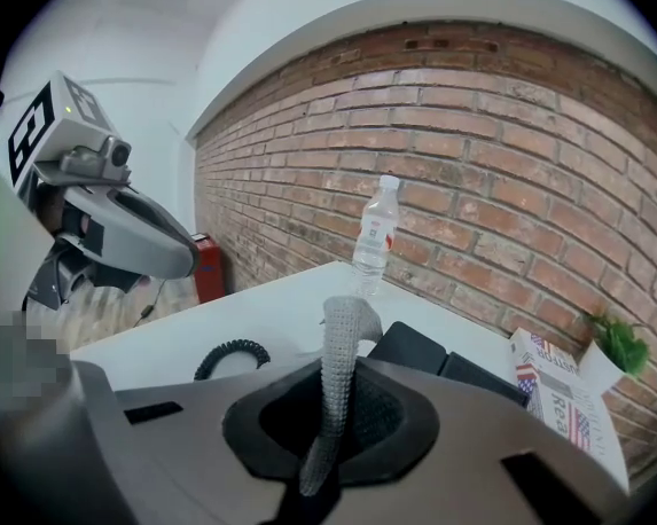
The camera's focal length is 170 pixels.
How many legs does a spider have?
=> Eight legs
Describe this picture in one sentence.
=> A wide-angle view from a gripper shows a white table against a brick wall, with a plastic bottle, a black coiled cord, a potted plant and a printed box on it, and robotic equipment off to the left.
The point at 427,350 vs the spot at pixel 206,174: is the first one nearer the camera? (Y/N)
=> Y
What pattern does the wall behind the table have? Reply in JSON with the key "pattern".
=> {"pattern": "brick"}
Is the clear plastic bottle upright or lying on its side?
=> Upright
does the spot at pixel 480,239 sit further than 660 millimeters away from the lens
(Y/N)
=> N
the depth at the point at 337,357? Roughly is fine.
=> 80 millimeters.
